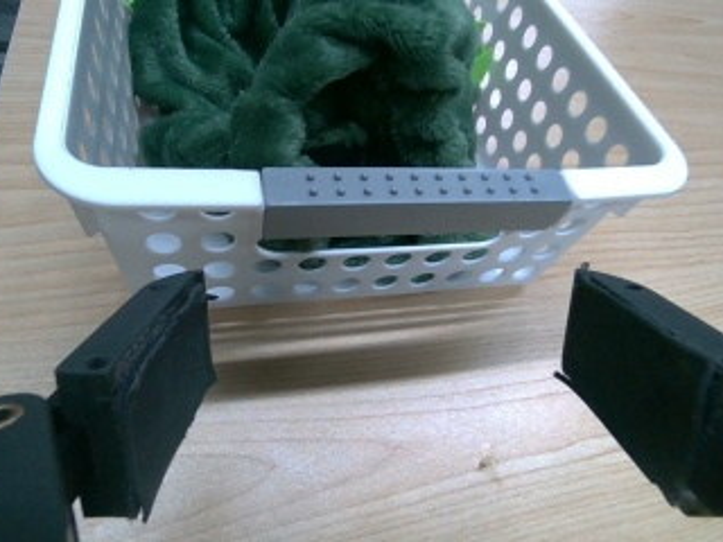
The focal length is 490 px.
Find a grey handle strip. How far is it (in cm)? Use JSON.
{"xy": [324, 202], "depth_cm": 10.9}
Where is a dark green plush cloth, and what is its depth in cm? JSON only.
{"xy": [285, 82], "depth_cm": 13.1}
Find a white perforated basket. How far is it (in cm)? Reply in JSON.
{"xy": [568, 125], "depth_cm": 18.0}
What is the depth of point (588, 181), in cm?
13.0
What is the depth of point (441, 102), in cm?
14.9
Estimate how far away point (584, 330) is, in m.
0.091
